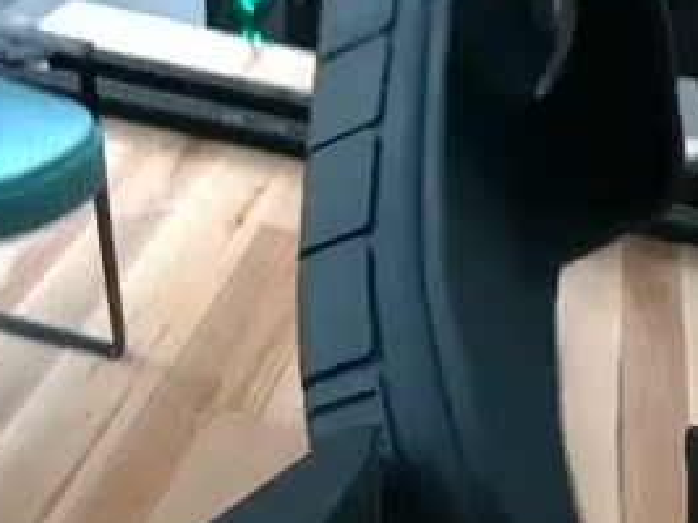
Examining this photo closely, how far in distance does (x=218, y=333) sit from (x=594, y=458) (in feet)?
0.771

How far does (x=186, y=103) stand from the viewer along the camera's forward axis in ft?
2.345

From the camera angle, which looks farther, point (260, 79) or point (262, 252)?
point (260, 79)

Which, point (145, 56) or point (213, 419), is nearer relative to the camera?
point (213, 419)

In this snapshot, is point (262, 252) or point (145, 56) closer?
point (262, 252)

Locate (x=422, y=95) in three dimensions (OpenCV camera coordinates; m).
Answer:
(0.013, -0.028, 0.144)

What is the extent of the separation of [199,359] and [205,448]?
0.221 feet

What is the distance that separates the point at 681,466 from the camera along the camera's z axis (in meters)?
0.457

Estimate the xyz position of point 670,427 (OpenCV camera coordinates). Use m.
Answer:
(0.192, 0.099, 0.481)

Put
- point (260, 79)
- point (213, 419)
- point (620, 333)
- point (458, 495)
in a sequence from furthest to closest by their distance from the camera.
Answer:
point (260, 79) > point (620, 333) > point (213, 419) > point (458, 495)

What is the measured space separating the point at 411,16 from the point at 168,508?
1.089 ft

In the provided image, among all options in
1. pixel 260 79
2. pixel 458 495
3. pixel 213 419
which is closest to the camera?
pixel 458 495

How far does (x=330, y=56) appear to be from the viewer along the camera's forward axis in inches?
6.21

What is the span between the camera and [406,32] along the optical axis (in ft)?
0.489

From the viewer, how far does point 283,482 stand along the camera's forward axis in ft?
0.286

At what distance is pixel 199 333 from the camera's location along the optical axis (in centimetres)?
52.4

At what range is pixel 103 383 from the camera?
0.486 metres

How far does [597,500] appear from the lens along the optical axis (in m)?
0.435

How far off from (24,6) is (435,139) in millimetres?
3108

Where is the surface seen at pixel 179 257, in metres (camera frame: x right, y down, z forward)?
(-0.109, -0.001, 0.582)

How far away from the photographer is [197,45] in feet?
2.667

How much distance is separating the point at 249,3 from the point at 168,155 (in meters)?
1.515

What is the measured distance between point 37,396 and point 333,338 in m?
0.389
